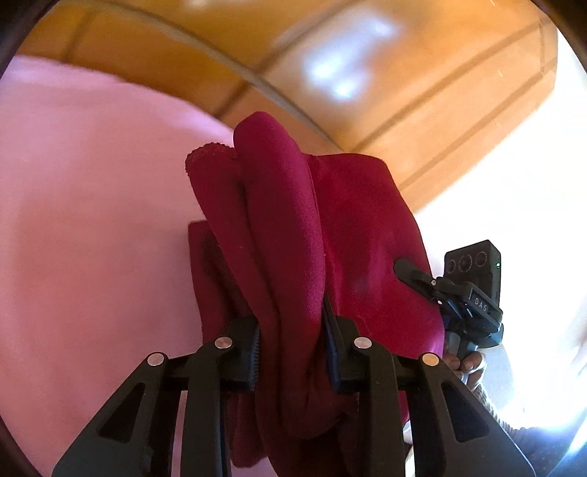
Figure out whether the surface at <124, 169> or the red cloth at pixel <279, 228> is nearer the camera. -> The red cloth at pixel <279, 228>.
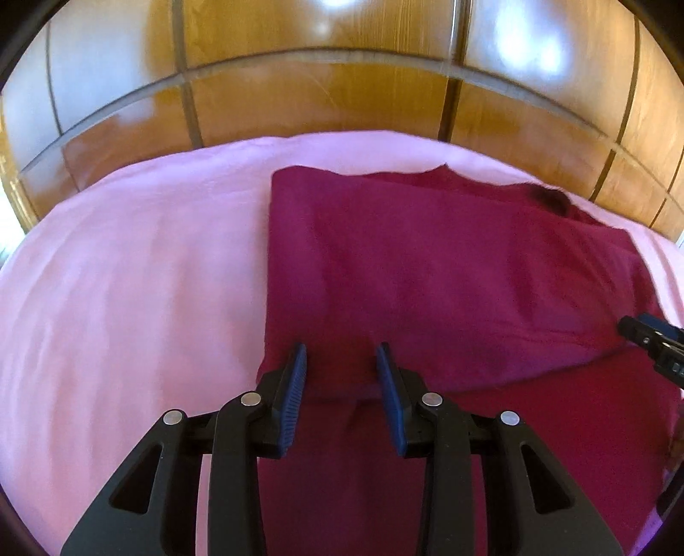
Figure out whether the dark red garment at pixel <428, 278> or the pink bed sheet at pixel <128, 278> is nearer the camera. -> The dark red garment.
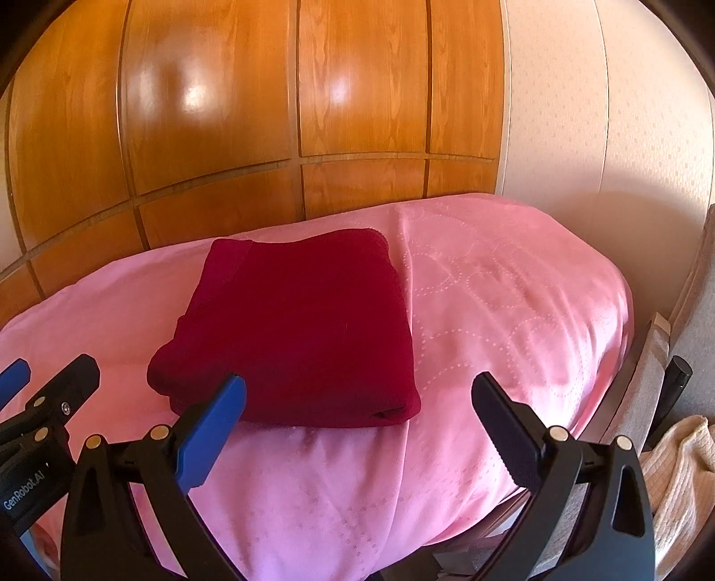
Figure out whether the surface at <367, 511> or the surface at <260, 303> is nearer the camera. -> The surface at <367, 511>.
